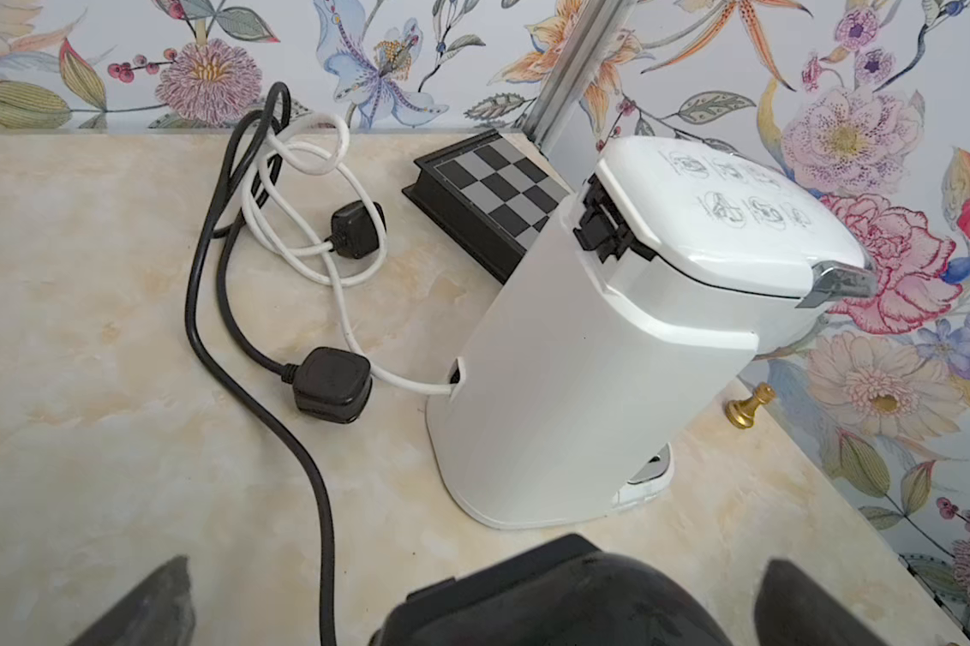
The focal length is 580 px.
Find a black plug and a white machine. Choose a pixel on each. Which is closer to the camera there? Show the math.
Black plug: at (328, 382), depth ~ 35.7 cm
White machine: at (683, 268), depth ~ 25.8 cm
Depths: 25.8 < 35.7
Answer: white machine
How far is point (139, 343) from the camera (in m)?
0.359
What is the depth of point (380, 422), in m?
0.399
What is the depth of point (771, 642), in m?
0.094
